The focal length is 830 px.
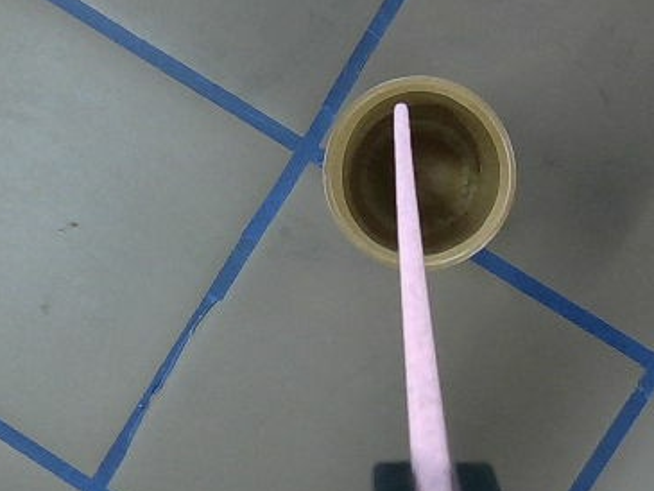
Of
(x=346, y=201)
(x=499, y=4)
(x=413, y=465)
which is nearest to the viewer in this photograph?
(x=413, y=465)

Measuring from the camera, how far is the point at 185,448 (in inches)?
19.71

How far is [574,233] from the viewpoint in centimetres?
46.7

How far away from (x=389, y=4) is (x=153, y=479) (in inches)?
12.21

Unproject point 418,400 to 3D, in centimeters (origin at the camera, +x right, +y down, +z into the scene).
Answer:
(1.9, 3.3, 17.7)

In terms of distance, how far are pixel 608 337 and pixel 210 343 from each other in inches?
9.02

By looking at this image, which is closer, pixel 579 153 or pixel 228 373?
pixel 579 153

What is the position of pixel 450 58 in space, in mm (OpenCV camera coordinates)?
(70, -107, 468)

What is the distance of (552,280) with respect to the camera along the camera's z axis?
470mm

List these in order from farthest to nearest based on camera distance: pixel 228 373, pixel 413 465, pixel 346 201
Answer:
pixel 228 373, pixel 346 201, pixel 413 465

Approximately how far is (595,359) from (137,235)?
10.81 inches

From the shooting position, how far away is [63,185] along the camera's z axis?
498 millimetres

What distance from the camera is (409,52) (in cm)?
47.1

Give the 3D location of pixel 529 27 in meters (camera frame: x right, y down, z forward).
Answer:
(0.114, -0.123, 0.462)

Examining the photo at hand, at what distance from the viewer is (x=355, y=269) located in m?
0.48

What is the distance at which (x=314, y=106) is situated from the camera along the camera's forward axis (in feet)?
1.57

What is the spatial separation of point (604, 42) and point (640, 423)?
218 millimetres

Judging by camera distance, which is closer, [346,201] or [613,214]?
[346,201]

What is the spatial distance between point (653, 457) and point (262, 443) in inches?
8.85

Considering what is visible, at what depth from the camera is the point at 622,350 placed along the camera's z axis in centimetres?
46.8

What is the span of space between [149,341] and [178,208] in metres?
0.08

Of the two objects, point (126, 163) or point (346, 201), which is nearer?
point (346, 201)

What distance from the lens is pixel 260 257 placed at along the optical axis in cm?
48.8
